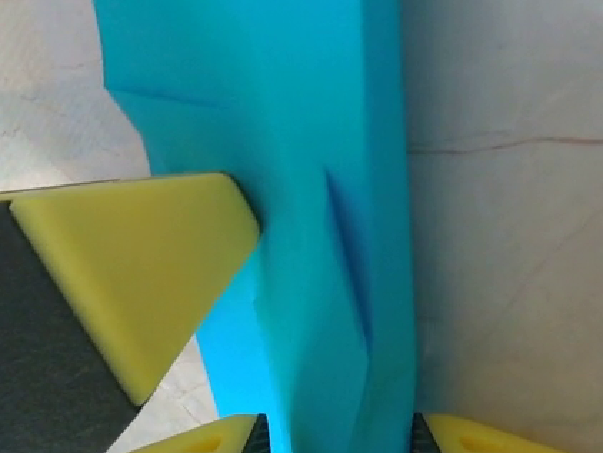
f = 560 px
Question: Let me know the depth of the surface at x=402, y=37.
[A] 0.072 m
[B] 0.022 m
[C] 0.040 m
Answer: [A]

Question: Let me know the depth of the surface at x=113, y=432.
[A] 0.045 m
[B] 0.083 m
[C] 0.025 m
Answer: [B]

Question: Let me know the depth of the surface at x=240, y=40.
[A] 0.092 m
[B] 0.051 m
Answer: [A]

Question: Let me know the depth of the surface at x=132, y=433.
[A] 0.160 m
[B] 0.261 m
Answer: [B]

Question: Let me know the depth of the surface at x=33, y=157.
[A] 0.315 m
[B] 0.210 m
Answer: [B]

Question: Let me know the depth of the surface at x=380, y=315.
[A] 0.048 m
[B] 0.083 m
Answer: [B]

